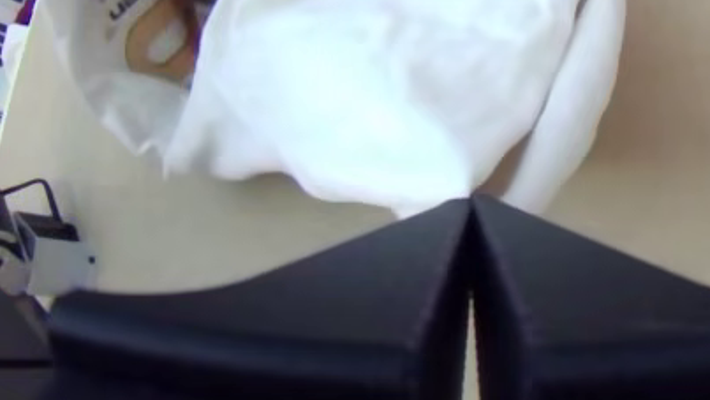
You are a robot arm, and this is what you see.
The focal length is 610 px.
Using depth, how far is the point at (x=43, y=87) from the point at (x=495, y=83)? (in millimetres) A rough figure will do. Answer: 614 millimeters.
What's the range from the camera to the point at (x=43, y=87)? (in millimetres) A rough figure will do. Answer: 643 millimeters.
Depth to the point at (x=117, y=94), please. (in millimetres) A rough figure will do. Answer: 367 millimeters.
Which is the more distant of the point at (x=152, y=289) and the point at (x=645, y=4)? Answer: The point at (x=152, y=289).
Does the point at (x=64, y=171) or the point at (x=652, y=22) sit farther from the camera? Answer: The point at (x=64, y=171).
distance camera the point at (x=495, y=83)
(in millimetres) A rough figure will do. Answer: 203 millimeters.
